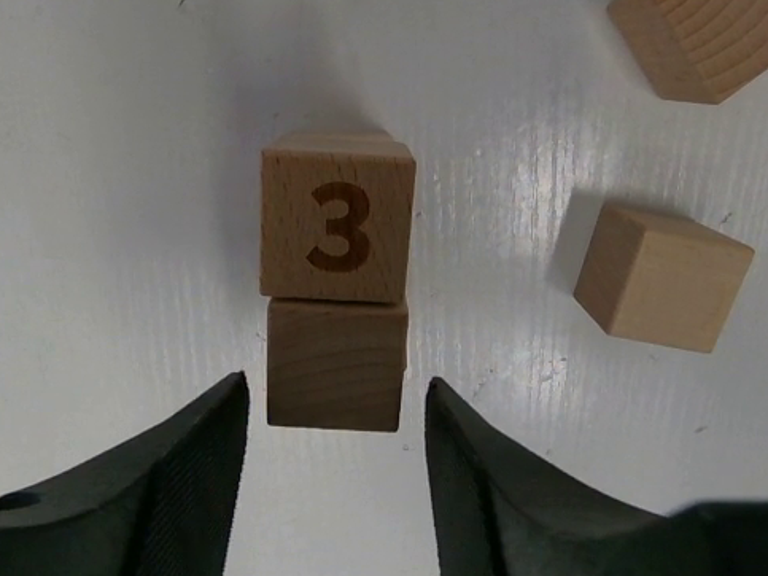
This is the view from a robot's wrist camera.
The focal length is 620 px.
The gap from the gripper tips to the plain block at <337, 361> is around 1.7 centimetres.
